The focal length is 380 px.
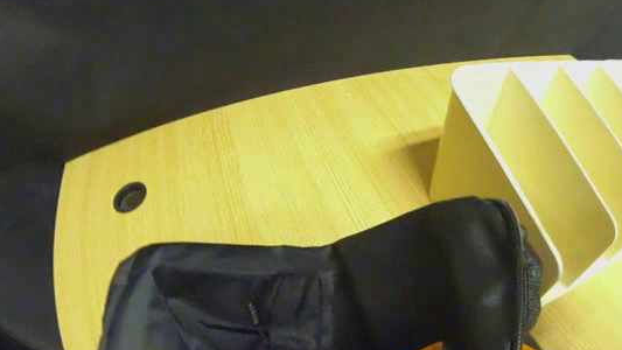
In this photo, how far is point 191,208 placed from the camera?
1.668 feet

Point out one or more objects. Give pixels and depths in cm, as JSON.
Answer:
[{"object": "bookshelf", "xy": [552, 161], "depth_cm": 30.9}, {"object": "table", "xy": [261, 156], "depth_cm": 55.9}]

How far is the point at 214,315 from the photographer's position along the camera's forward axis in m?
0.320

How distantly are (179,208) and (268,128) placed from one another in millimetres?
198

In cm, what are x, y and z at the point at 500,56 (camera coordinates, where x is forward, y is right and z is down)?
(68.7, 37.4, -29.9)

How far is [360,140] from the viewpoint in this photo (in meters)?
0.561

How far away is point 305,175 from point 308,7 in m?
0.276

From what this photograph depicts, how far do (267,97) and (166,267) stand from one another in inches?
15.68

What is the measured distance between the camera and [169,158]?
58.7 cm

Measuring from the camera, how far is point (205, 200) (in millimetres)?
515

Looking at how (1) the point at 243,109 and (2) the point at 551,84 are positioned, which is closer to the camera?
(2) the point at 551,84

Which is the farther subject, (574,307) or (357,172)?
(357,172)

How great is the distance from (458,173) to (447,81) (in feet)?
1.140

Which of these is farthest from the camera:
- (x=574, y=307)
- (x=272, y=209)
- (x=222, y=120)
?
(x=222, y=120)

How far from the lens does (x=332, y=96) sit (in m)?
0.645

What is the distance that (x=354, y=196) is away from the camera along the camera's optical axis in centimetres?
48.7

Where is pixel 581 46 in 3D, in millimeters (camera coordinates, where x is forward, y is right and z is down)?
(666, 590, -377)

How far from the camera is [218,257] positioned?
0.356 metres
